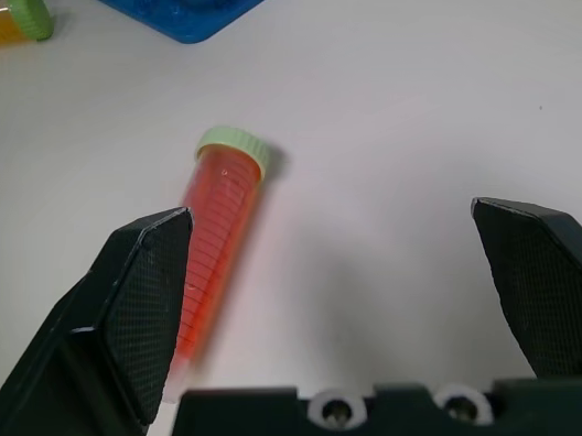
what is distance of the spot at pixel [153, 227] to the camera
A: 0.7 in B: 1.1 in C: 3.1 in D: 1.9 in
C
what is distance of the spot at pixel [244, 311] to the camera
A: 71.0 in B: 32.6 in C: 6.9 in D: 14.9 in
C
what is distance of the spot at pixel [344, 258] to the camera
A: 7.1 in B: 4.7 in C: 10.6 in
A
what is distance of the spot at pixel [298, 196] to the camera
A: 7.9 in B: 15.7 in
A
what is distance of the spot at pixel [484, 219] to the camera
A: 8.2 in B: 3.8 in C: 0.8 in D: 1.7 in
B
what is distance of the spot at pixel [290, 274] to the camera
A: 7.1 in B: 13.0 in C: 43.9 in D: 23.9 in
A
For this image, determine the depth of the spot at pixel [316, 345].
A: 11.2 in B: 19.5 in C: 6.4 in D: 34.0 in
C
Distance, the spot at pixel [344, 258] to the spot at pixel [153, 227]?
A: 2.1 in B: 4.4 in
B
